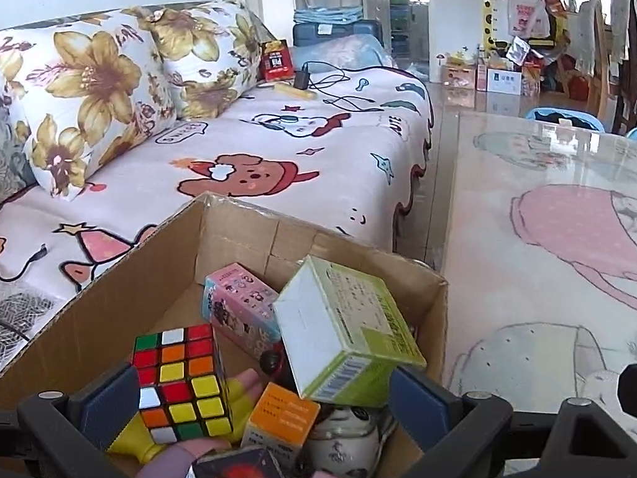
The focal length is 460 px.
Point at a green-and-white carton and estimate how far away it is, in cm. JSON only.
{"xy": [343, 336], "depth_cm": 25.0}
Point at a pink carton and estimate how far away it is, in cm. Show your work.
Pixel: (237, 299)
Opposite edges: (226, 337), (266, 284)
Size in the image = sqrt((266 - 226)^2 + (337 - 284)^2) = 66 px
Physical size ≈ 5.5 cm
Distance = focal length * physical size / size in the image = 460 * 5.5 / 66 = 38.3 cm
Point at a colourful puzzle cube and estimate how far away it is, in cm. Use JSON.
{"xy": [181, 380], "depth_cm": 23.7}
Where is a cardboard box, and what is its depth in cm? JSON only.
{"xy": [343, 243], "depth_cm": 35.8}
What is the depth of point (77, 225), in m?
0.743
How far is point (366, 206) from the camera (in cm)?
77.5
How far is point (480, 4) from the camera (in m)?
3.391
